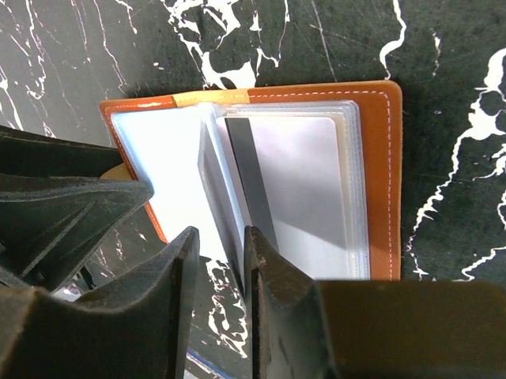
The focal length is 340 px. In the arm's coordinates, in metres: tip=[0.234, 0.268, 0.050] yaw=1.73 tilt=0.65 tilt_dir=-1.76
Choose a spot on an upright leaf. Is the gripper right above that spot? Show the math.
Upright leaf: pixel (212, 181)
Spot straight below the gripper: (251, 202)
Offset right in the picture ≈ -0.015 m
Offset up in the picture ≈ 0.014 m
Picture right, in the arm's axes = (cos(yaw), sin(yaw)) = (cos(1.73), sin(1.73)) = (-0.159, 0.987)
Picture up, in the arm's axes = (-sin(yaw), cos(yaw)) = (-0.987, -0.159)
Move = offset right × picture right + offset up × picture up = -0.015 × (-0.159, 0.987) + 0.014 × (-0.987, -0.159) = (-0.011, -0.017) m
New position = tip + move = (0.234, 0.268) + (-0.011, -0.017) = (0.223, 0.251) m
Distance to move = √((-0.011)² + (-0.017)²) = 0.02025 m
Lined up (within 0.02 m)? 0.02025 ≥ 0.02, so no
